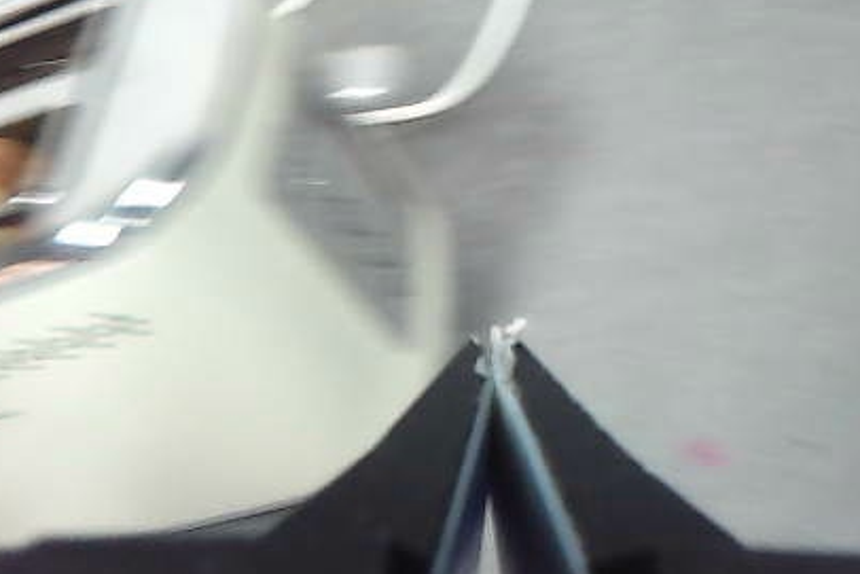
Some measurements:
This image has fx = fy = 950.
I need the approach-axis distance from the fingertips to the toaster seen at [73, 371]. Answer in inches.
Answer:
5 inches
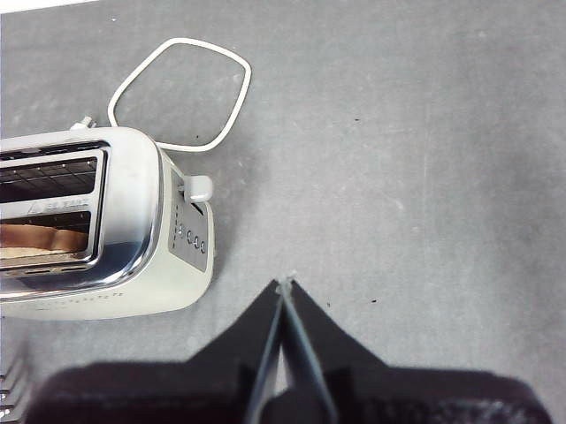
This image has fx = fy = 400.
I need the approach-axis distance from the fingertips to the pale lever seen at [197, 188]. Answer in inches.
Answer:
10 inches
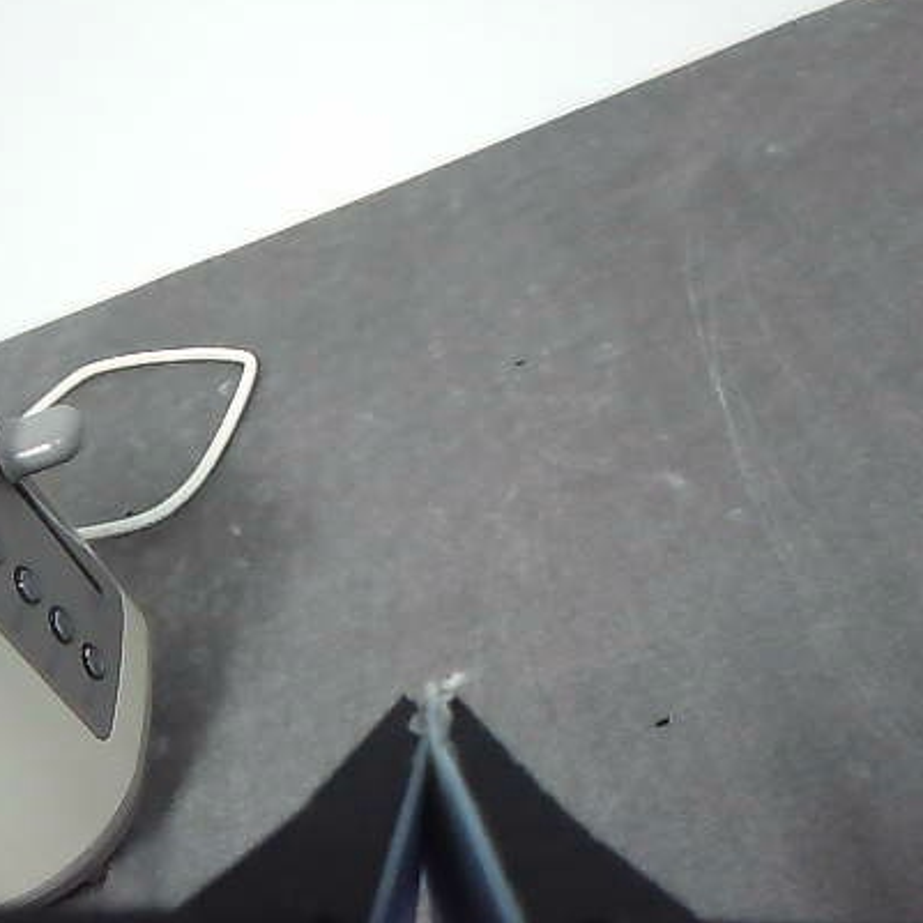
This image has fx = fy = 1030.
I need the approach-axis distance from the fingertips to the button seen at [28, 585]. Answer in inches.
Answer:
8 inches
